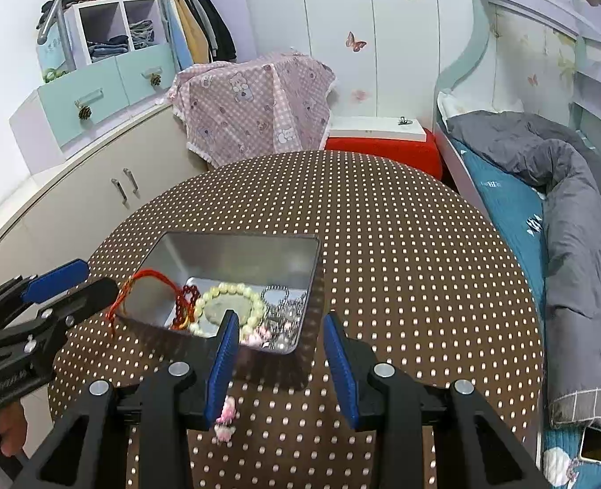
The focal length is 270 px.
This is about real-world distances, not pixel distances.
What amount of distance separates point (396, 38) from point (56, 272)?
1.772 m

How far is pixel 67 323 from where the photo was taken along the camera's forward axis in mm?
100

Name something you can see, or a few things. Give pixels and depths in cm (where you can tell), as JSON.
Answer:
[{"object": "cream bead bracelet", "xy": [232, 292]}, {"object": "pink bead strand", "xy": [225, 423]}, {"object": "white box", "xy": [374, 132], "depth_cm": 136.7}, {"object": "red cord", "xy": [160, 276]}, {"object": "round dotted table", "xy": [414, 272], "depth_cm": 24.9}, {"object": "silver tin box", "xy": [236, 249], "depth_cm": 22.3}]

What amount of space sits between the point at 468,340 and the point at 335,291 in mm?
129

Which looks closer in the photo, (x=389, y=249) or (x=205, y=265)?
(x=205, y=265)

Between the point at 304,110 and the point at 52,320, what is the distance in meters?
1.289

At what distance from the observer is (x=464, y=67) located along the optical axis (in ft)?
3.800

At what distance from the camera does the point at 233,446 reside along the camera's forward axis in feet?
0.486

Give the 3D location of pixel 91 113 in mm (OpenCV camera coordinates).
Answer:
(-698, -457, 647)

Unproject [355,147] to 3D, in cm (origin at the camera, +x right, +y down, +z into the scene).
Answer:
(30.2, -52.2, 139.6)

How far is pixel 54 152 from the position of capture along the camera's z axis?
0.595m

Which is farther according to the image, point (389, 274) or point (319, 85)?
point (319, 85)

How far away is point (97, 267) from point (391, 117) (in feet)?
5.625

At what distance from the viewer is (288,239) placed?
0.203 metres

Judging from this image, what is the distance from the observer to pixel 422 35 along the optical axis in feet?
3.700

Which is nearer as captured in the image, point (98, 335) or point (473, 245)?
point (98, 335)

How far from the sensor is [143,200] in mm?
899

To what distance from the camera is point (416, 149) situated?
4.295 feet
